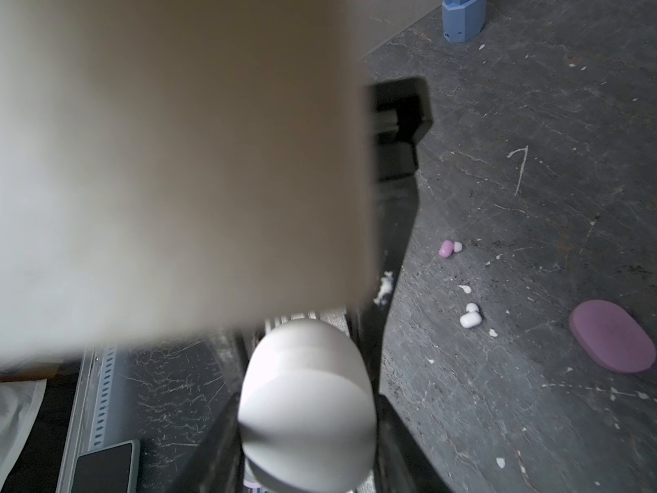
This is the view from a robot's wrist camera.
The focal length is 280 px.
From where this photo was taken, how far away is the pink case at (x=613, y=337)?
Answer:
26.0cm
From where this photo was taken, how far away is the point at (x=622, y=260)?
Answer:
29.7cm
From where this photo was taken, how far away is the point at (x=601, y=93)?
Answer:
36.5cm
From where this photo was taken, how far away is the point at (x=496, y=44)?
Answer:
45.6cm
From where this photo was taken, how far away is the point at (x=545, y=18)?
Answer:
43.8cm
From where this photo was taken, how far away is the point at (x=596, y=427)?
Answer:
26.1cm
